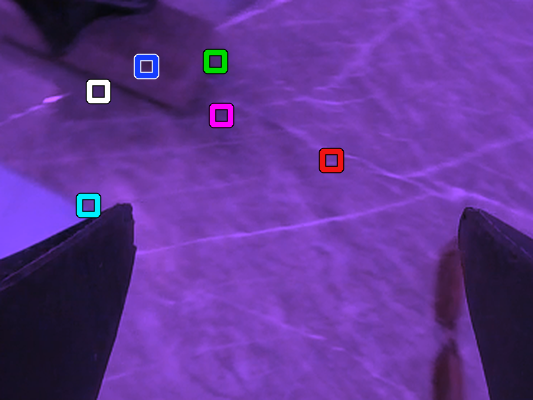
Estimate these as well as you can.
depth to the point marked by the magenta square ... 0.450 m
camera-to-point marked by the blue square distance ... 0.408 m
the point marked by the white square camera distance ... 0.438 m
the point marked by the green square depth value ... 0.467 m
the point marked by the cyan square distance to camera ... 0.407 m
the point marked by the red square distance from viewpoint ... 0.455 m
